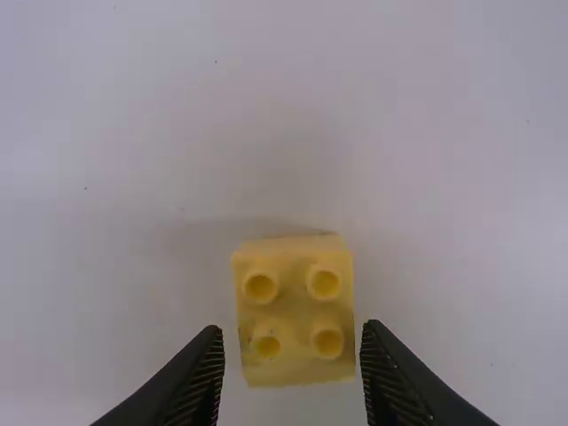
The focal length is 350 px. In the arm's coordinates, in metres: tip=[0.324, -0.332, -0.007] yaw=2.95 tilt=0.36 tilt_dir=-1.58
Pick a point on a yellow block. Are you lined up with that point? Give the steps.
Yellow block: at (295, 311)
Where the gripper would land: (293, 342)
Gap right in the image ~ 0.001 m
Gap up in the image ~ 0.011 m
Image right, in the arm's axes = (cos(yaw), sin(yaw)) = (cos(2.95), sin(2.95)) = (-0.982, 0.190)
Image up, in the arm's axes = (-sin(yaw), cos(yaw)) = (-0.190, -0.982)
Move = gap right * image right + gap up * image up = 0.001 * (-0.982, 0.190) + 0.011 * (-0.190, -0.982) = (-0.003, -0.011) m
Goal = tip + move = (0.324, -0.332) + (-0.003, -0.011) = (0.321, -0.343) m
Length of the move = sqrt((-0.003)**2 + (-0.011)**2) = 0.011 m
Lined up (within 0.02 m)? 0.011 < 0.02, so yes
